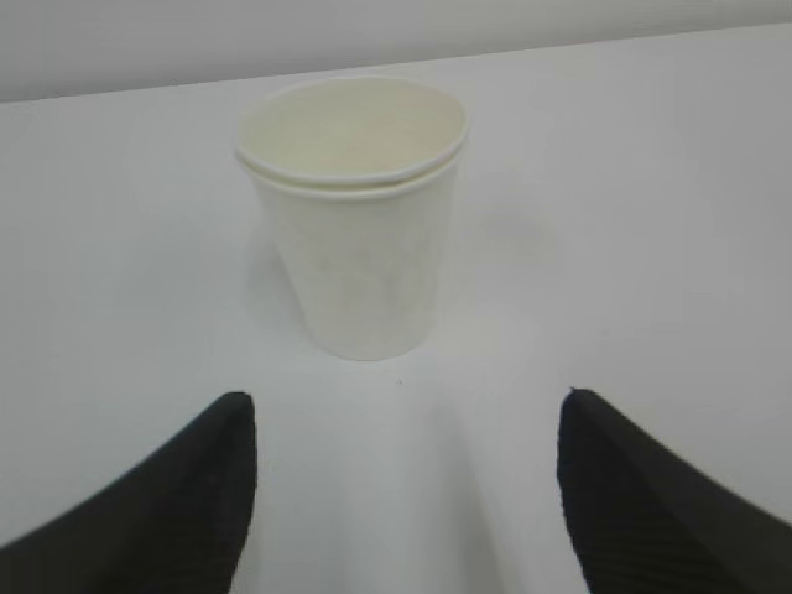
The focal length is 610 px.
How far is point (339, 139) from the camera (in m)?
0.22
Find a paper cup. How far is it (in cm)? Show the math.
Location: (353, 130)
Edges: (315, 340), (361, 78)
Size in pixels = sqrt((361 - 315)^2 + (340 - 78)^2) = 266 px
True size ≈ 10.0 cm
Distance from the camera = focal length * true size / size in pixels = 610 * 10.0 / 266 = 22.9 cm
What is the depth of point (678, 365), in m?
0.23
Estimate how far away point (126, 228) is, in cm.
30.6
